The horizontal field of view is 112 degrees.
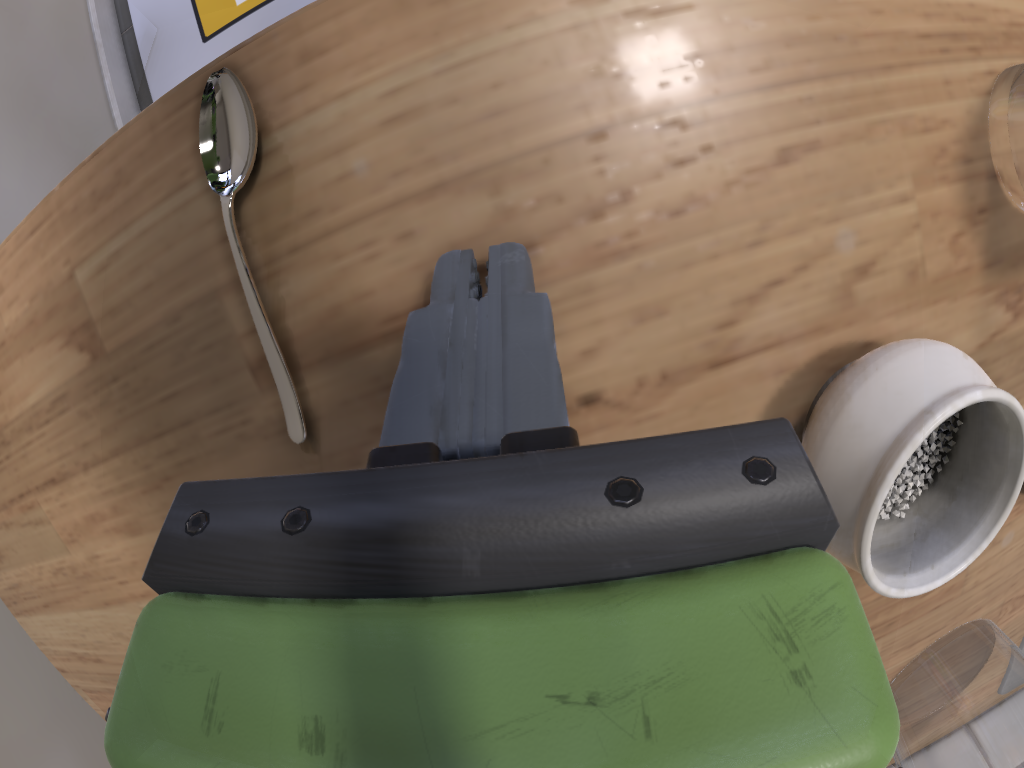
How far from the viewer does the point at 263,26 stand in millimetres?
873

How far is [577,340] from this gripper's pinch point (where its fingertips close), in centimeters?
4.0

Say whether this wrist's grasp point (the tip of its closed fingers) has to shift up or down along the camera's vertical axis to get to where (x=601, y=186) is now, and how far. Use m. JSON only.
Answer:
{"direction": "up", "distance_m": 0.035}

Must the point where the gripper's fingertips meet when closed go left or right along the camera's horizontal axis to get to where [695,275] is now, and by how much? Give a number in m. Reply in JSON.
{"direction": "right", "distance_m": 0.068}

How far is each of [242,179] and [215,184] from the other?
0.012m

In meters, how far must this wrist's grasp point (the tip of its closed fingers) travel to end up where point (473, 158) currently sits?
0.044

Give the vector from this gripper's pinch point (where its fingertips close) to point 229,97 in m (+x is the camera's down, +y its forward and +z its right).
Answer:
(-0.071, -0.007, -0.091)

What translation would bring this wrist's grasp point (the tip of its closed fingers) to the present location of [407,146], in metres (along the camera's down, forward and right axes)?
(-0.048, 0.003, -0.027)

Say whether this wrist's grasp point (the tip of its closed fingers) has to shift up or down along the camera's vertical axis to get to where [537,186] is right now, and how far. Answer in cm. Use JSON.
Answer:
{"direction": "up", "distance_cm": 3.5}

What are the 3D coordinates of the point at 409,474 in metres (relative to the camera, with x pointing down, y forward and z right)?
(0.012, 0.069, -0.014)

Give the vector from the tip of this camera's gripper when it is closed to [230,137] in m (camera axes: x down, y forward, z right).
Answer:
(-0.058, 0.000, -0.091)

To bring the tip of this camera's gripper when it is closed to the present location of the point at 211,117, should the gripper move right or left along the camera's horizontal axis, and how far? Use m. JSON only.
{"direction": "left", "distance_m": 0.098}

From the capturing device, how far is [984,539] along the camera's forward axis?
0.425 ft

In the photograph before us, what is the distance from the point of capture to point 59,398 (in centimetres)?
19.0

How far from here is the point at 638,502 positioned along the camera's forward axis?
0.198ft

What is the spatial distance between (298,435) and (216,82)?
133mm

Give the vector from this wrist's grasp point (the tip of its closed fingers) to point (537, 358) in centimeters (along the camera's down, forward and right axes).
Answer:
(2.3, -5.2, 1.2)

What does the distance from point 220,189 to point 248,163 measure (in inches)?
0.52

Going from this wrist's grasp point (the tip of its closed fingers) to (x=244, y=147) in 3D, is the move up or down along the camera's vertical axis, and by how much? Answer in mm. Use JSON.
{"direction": "up", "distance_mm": 53}

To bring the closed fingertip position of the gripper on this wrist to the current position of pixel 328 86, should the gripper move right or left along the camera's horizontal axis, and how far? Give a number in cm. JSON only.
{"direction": "left", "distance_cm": 5.4}
